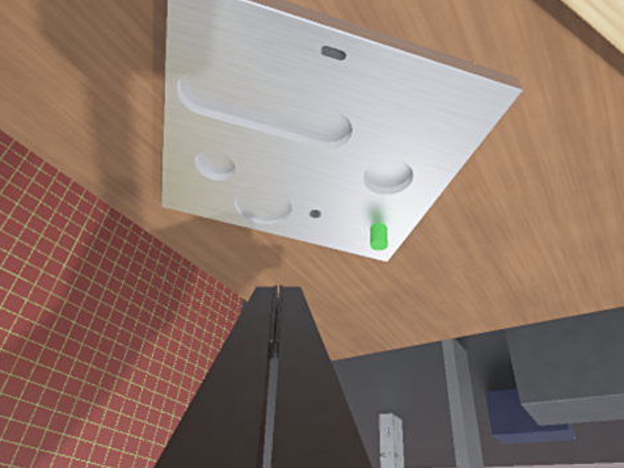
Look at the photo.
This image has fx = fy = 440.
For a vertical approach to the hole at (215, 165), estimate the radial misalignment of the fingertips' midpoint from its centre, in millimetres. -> 53
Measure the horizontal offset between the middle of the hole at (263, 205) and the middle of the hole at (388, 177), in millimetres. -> 77
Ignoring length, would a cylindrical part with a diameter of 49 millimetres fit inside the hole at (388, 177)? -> no
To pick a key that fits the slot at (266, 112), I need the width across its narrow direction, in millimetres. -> 24
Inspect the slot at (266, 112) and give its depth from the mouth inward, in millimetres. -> 6
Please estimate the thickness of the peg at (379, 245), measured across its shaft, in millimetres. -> 11
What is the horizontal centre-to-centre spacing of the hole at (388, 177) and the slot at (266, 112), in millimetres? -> 75
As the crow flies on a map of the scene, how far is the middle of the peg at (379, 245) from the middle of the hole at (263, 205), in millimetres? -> 74
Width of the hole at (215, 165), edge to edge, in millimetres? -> 23
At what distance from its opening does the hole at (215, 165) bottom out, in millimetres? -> 5
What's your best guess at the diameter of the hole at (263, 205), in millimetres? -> 35
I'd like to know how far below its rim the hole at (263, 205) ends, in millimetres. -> 3
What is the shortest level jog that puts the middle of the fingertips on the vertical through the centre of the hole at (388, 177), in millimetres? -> 54
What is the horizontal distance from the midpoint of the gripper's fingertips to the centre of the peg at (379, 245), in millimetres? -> 85
